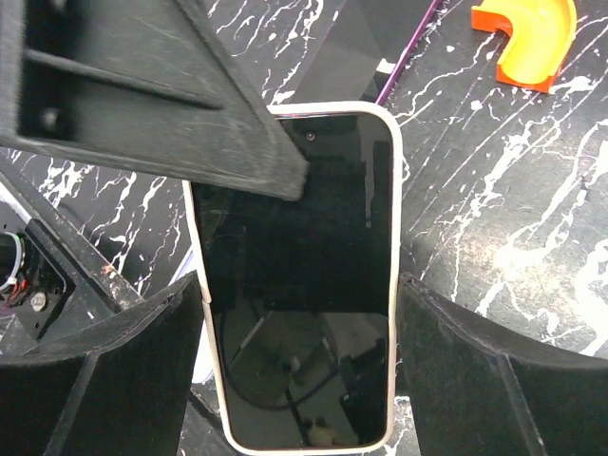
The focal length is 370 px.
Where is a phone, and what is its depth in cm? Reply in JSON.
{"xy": [298, 275], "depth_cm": 14.0}
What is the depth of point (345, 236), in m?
0.134
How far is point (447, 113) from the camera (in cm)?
24.7
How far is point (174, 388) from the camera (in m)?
0.108
